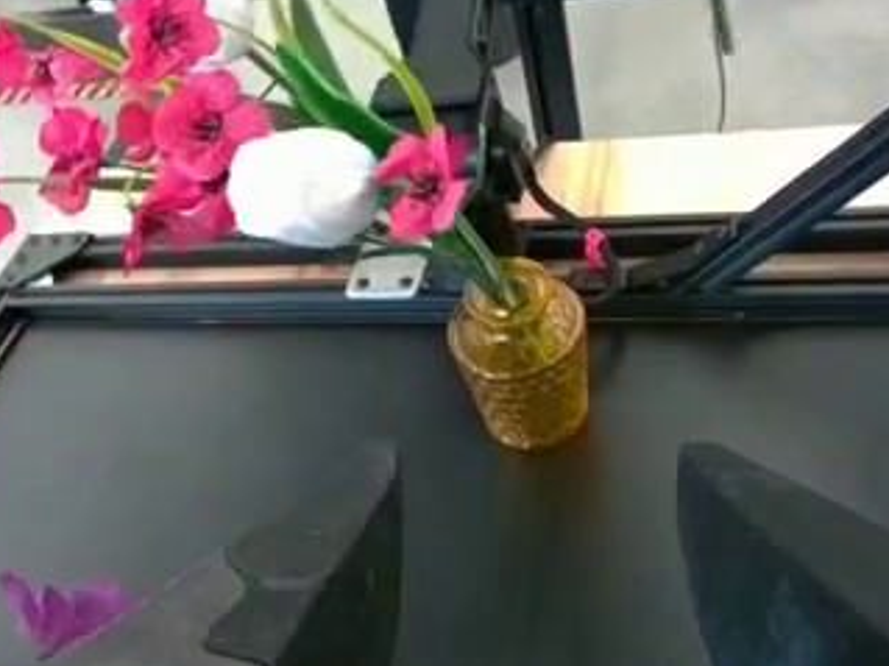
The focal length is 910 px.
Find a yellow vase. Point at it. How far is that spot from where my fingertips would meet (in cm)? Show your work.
Where the fingertips would meet: at (546, 479), depth ≈ 11.0 cm
Yellow vase: at (519, 358), depth ≈ 46.2 cm
Forward = object depth - fingertip depth = 46.2 - 11.0 = 35.2 cm
Right of the fingertips ≈ 1.9 cm
Down from the fingertips ≈ 0.0 cm
Distance = √(forward² + right² + down²) = √(35.2² + 1.9² + 0.0²) = 35.3 cm
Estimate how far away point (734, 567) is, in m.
0.087
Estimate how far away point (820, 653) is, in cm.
7.1
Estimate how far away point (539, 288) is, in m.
0.462
